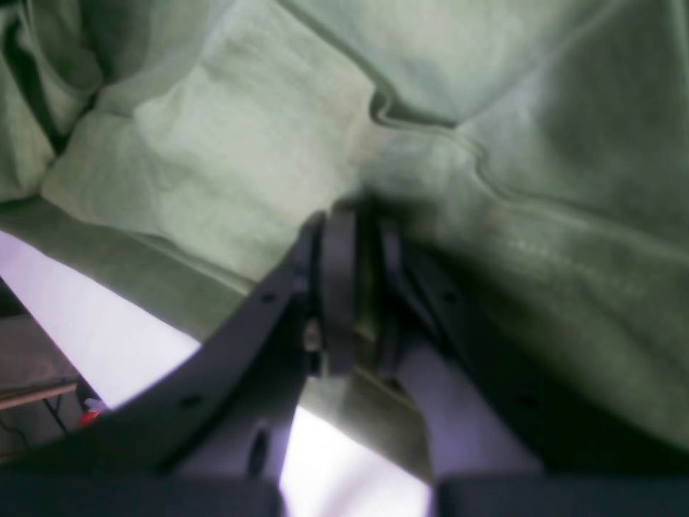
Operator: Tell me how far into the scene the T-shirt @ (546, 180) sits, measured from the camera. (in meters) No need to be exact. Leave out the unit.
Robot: 0.09
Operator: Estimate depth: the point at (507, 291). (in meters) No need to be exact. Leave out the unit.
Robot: 0.09
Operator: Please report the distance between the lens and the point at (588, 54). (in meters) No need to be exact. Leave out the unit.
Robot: 0.08
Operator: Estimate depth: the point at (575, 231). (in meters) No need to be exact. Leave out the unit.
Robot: 0.09
